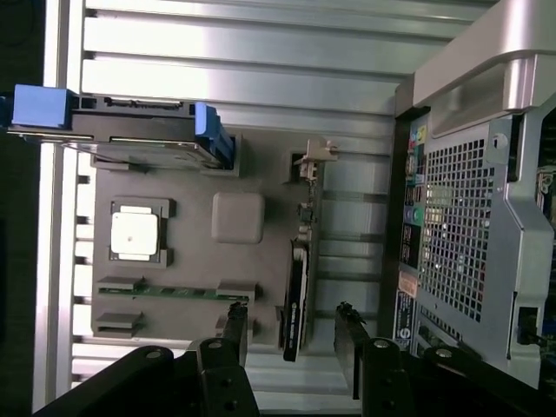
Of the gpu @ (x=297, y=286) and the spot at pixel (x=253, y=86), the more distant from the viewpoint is the spot at pixel (x=253, y=86).
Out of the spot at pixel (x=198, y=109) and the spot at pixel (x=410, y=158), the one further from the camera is the spot at pixel (x=410, y=158).
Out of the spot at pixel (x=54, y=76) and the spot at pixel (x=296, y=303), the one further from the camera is the spot at pixel (x=54, y=76).
